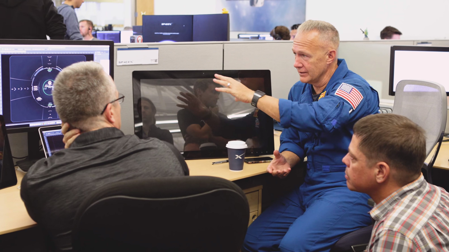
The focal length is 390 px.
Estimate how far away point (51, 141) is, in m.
1.518
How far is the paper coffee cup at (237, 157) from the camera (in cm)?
155.7
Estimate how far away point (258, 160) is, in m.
1.720
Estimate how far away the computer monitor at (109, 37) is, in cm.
594.1
